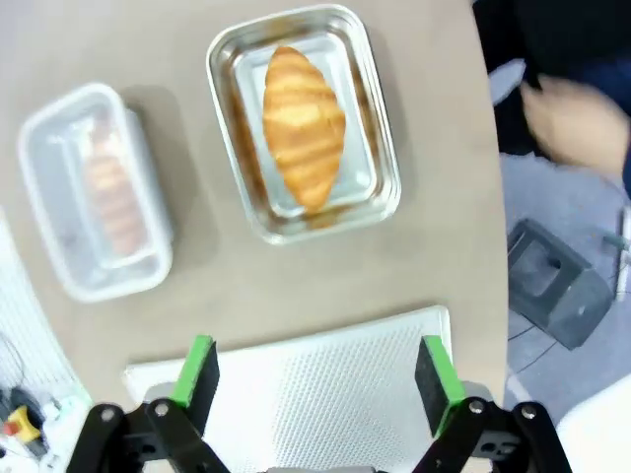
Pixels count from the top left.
<question>What depth would a depth sensor at the camera report for the bread at (305, 125)? A rough figure will do.</question>
<answer>27 cm</answer>
<question>Camera-to-spot at pixel (237, 162) range? A rough figure will do.</question>
<answer>27 cm</answer>
<question>How much depth separates the spot at pixel (381, 111) from the spot at pixel (525, 281)? A rough figure will do.</question>
<answer>98 cm</answer>
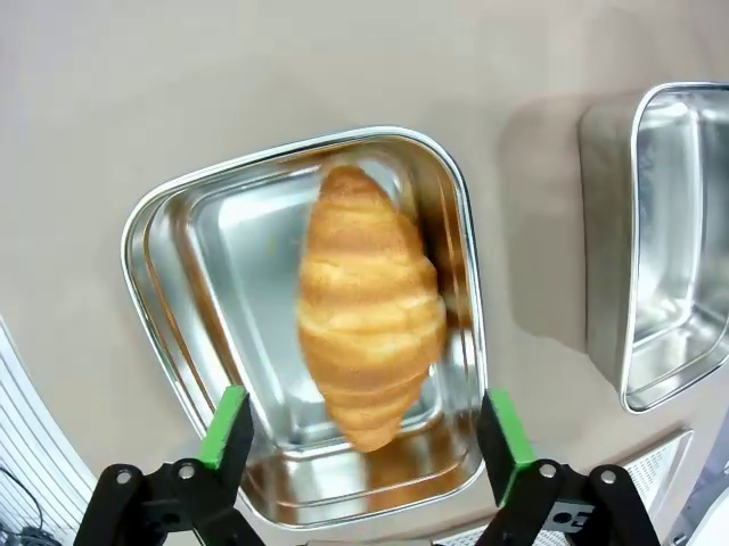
<question>What depth would a depth sensor at the camera report for the spot at pixel (460, 405)? A rough figure will do.</question>
<answer>20 cm</answer>
<question>Camera-to-polished steel container at (160, 296) range? A rough figure will do.</question>
<answer>15 cm</answer>
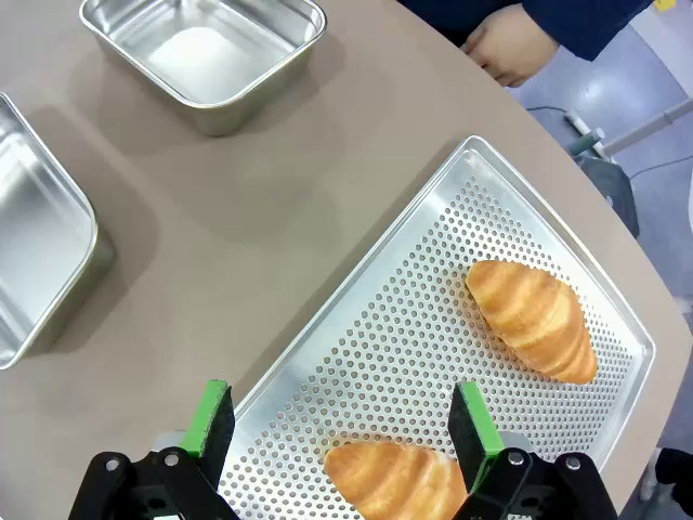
<question>What depth would a depth sensor at the camera report for the spot at pixel (640, 35)? A rough figure will do.</question>
<answer>197 cm</answer>
<question>Camera-to-perforated tray at (378, 326) range? A rough figure will do.</question>
<answer>27 cm</answer>
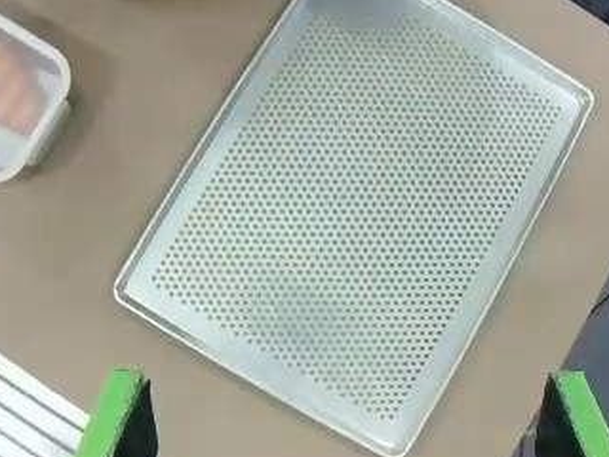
<question>What depth would a depth sensor at the camera report for the empty perforated metal tray at (362, 191)? A rough figure will do.</question>
<answer>63 cm</answer>
<question>Camera-to-spot at pixel (383, 96) range? A rough figure will do.</question>
<answer>64 cm</answer>
